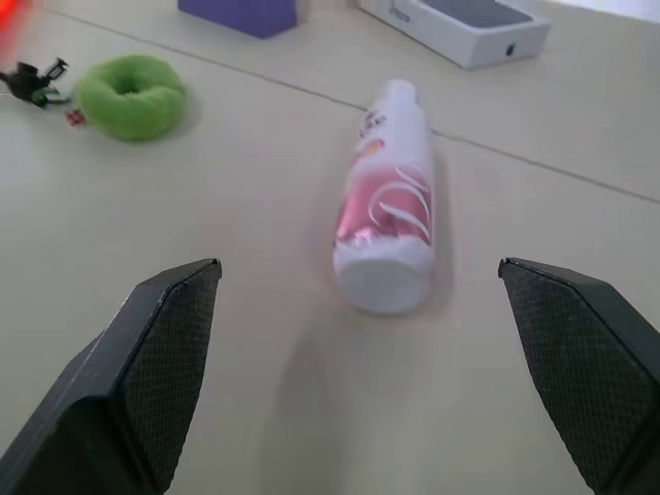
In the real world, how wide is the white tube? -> Roughly 3.6 cm
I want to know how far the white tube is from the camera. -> Roughly 14.2 cm
